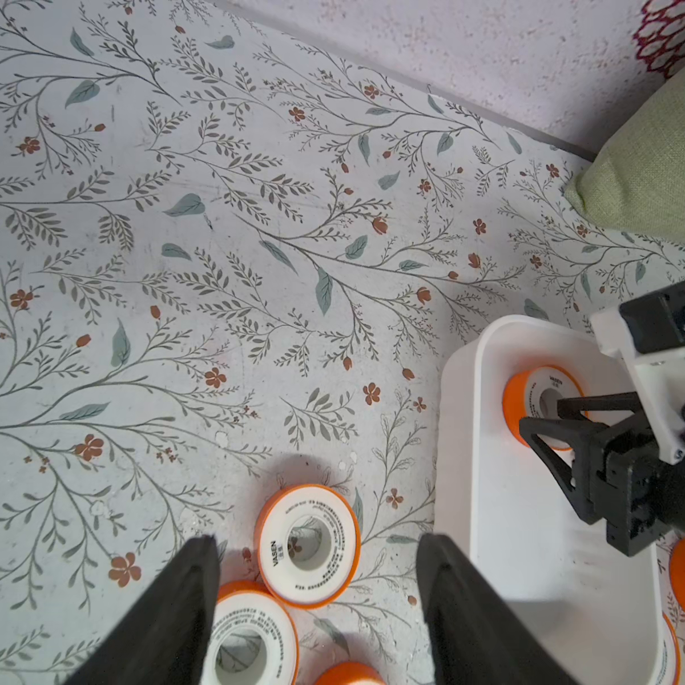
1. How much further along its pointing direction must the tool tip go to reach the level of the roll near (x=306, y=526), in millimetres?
122 mm
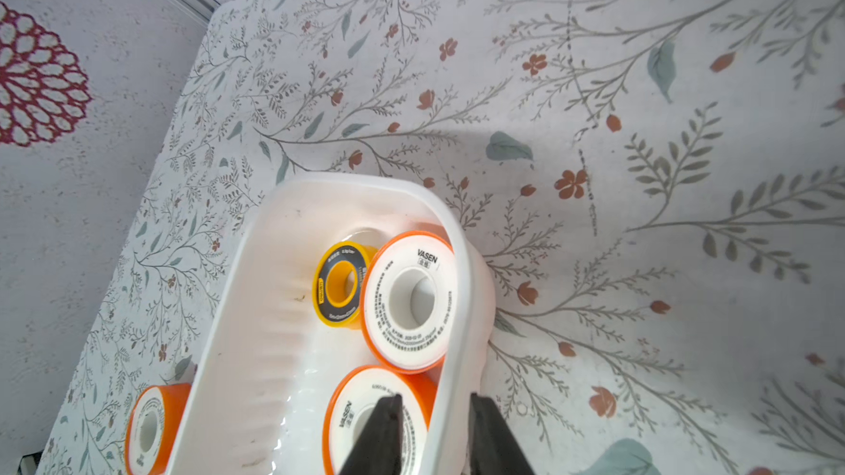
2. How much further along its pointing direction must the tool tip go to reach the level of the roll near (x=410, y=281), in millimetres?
94 mm
